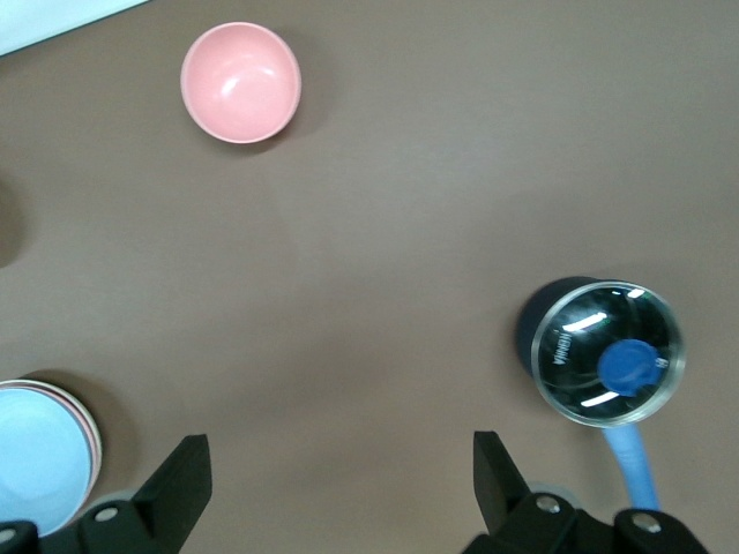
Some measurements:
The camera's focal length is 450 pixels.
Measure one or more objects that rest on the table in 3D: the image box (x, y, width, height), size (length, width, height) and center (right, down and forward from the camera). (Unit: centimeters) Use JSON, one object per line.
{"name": "blue pot with lid", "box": [516, 277, 169, 150], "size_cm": [17.7, 17.1, 12.2], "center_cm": [27.2, 8.8, 53.0]}
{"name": "pink bowl", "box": [180, 22, 121, 121], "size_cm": [13.7, 13.4, 3.5], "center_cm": [-15.4, -23.5, 54.9]}

